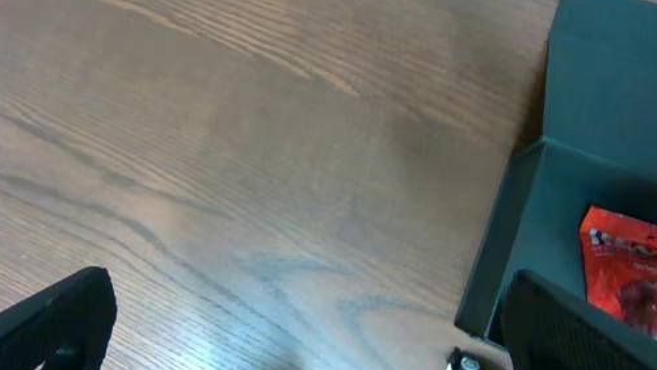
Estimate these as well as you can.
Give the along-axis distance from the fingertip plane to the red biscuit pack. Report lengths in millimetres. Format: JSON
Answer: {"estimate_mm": 213}
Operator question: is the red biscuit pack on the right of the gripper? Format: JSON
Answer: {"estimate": true}
